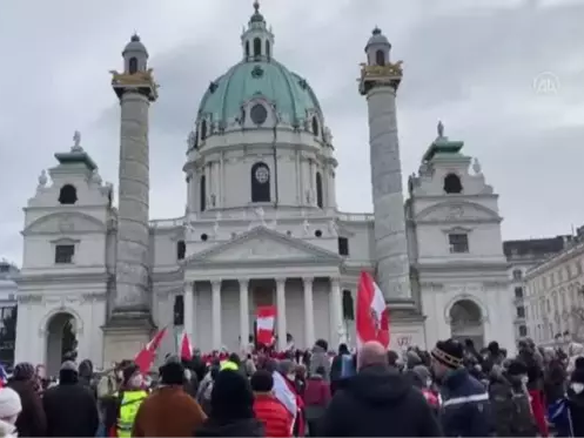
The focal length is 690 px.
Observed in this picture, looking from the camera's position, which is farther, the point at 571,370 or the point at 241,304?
the point at 241,304

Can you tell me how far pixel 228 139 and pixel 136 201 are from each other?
79.1 ft

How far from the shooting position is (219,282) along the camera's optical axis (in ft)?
162

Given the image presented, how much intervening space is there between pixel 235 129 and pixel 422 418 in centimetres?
5821

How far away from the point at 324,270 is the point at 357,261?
233 inches

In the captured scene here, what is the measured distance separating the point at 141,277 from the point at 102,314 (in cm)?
1425

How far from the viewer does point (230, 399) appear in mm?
5124

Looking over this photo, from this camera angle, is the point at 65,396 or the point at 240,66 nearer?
the point at 65,396

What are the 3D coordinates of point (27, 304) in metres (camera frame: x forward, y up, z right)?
(51.06, -6.41, -19.75)

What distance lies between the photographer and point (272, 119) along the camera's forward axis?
203ft

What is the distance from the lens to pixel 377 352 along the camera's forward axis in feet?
15.4

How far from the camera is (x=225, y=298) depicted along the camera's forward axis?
51.5 metres

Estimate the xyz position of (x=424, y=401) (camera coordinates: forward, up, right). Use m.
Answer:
(4.64, -1.21, 0.88)

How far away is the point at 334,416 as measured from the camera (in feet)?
15.1

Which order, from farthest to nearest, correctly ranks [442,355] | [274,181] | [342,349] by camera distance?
[274,181] → [342,349] → [442,355]

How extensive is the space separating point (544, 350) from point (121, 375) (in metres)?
10.8

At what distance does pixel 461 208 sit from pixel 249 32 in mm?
29446

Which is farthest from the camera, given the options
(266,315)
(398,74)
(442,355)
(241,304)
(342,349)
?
(241,304)

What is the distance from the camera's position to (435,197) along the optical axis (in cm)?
5410

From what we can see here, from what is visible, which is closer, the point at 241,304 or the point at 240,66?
the point at 241,304

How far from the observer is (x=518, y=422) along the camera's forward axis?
343 inches

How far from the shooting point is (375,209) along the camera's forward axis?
38.7 m

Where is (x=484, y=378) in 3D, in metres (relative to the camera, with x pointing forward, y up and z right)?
(11.59, -2.64, 3.18)
